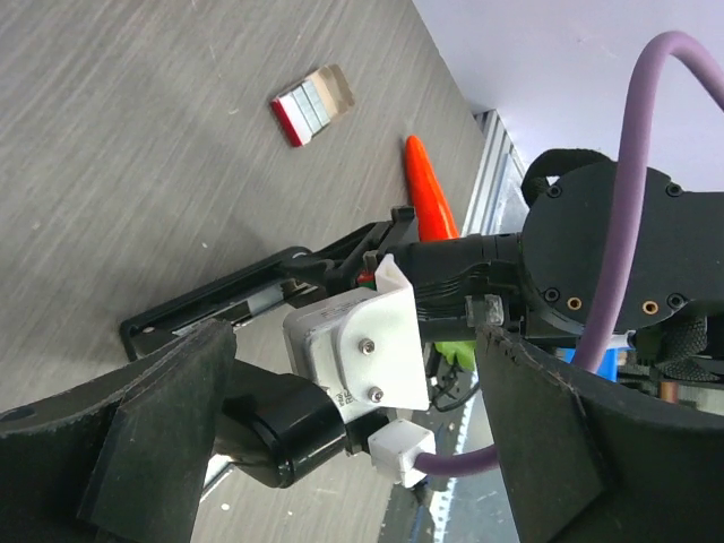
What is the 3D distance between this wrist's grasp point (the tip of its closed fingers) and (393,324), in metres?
0.017

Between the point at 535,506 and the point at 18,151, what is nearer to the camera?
the point at 535,506

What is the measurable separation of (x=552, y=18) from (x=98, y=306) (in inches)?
21.60

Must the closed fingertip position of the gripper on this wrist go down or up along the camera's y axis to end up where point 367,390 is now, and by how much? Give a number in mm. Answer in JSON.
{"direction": "down", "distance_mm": 23}

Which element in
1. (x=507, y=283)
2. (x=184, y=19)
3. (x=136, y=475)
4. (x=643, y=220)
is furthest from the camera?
(x=184, y=19)

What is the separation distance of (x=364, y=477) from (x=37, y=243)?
320 mm

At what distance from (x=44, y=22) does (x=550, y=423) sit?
282mm

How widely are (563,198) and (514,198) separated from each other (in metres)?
0.576

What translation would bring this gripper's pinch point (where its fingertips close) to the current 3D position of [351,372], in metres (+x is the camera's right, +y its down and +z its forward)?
(-0.001, 0.016, 0.005)

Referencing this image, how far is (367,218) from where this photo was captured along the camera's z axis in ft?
1.361

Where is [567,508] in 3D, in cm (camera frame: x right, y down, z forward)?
(4.0, 4.5, 8.5)

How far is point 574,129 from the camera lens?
64.7 centimetres

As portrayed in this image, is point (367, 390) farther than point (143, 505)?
Yes

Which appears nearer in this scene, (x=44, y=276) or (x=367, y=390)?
(x=367, y=390)

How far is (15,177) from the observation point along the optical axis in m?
0.208

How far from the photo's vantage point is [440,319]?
0.728 ft

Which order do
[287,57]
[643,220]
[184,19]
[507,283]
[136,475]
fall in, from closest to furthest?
[136,475], [643,220], [507,283], [184,19], [287,57]

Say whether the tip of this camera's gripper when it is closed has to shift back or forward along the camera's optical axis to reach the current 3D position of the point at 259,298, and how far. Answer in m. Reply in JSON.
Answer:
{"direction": "forward", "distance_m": 0.135}

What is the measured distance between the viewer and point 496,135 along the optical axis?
2.133 feet

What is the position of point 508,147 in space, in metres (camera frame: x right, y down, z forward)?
(0.226, -0.196, 0.687)

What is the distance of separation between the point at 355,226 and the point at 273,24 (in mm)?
172

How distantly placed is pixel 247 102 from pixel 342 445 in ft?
0.831

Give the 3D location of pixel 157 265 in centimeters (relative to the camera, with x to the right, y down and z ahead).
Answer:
(-12.1, -0.5, 26.1)

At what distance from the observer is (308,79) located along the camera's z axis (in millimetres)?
347

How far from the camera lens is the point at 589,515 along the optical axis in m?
0.077

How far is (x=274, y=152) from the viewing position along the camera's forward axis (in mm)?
331

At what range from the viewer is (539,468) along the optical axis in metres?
0.098
